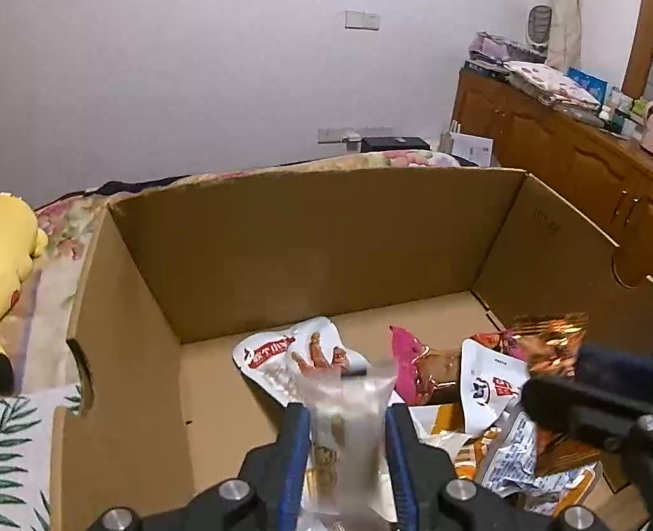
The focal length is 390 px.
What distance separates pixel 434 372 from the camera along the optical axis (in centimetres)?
23.1

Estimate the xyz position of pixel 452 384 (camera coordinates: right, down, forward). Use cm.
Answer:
(7.8, 7.2, 22.3)

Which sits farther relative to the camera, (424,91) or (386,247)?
(424,91)

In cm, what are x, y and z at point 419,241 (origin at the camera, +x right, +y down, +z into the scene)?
(6.9, -1.8, 28.6)

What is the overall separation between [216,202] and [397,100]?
191.2cm

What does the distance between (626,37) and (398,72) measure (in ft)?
3.832

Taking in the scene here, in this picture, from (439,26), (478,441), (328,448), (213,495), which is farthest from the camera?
(439,26)

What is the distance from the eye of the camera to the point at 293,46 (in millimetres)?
1563

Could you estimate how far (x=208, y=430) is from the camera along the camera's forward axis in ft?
0.729

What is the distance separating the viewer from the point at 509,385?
21.9cm

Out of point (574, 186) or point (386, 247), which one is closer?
point (386, 247)

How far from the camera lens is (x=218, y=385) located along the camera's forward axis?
25.0 cm

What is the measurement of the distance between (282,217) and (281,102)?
1.670 metres

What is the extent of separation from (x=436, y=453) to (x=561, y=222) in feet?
0.753

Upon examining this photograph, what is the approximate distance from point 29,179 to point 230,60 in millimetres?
1101

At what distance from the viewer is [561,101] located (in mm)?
1275

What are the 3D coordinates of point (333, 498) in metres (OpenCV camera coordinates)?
(0.002, 0.072, 0.106)

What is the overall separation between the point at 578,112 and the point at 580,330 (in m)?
1.596

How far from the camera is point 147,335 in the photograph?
0.681 feet

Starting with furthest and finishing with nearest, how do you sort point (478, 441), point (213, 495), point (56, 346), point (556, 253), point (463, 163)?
point (463, 163) → point (56, 346) → point (556, 253) → point (478, 441) → point (213, 495)

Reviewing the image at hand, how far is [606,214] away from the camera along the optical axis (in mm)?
1173

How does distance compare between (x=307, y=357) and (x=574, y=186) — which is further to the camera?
(x=574, y=186)

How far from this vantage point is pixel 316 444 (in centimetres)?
11.3
